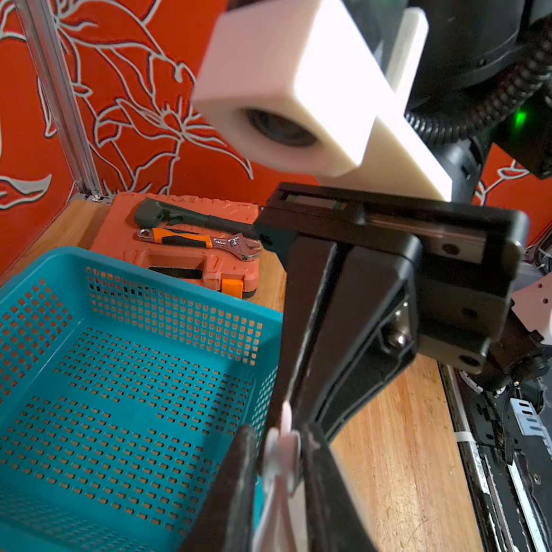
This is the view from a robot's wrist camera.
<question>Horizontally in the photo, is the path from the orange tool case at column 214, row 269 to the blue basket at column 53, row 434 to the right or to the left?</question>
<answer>left</answer>
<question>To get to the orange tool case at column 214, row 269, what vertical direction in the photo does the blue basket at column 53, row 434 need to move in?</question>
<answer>up</answer>
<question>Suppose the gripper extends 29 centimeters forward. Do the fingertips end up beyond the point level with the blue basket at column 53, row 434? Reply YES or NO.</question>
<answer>YES</answer>
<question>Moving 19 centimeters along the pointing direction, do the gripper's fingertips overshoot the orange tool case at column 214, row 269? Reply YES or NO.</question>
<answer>NO</answer>
